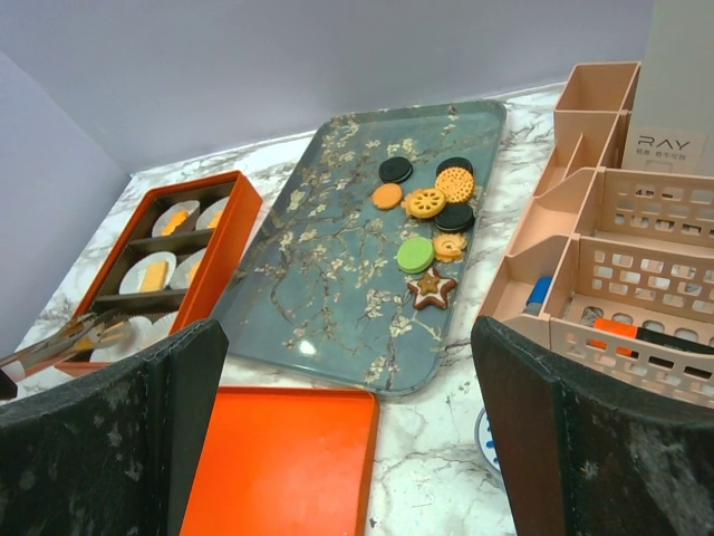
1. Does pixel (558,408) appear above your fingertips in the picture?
No.
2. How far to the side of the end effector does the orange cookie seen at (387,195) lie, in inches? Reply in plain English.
Taken left-right from the claw, the orange cookie seen at (387,195) is located 1.7 in right.
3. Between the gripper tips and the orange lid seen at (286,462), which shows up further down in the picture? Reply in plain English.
In the picture, the orange lid seen at (286,462) appears further down.
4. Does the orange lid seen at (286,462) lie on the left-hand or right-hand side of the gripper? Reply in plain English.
Compared with the jaws, the orange lid seen at (286,462) is off to the left.
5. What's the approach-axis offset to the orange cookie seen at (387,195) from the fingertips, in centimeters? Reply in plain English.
Moving straight along its axis, the tool tip reaches the level of the orange cookie seen at (387,195) after 36.7 cm.
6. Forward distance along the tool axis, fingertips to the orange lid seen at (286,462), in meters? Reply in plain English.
Along where the gripper points, the separation between its tips and the orange lid seen at (286,462) is 0.050 m.
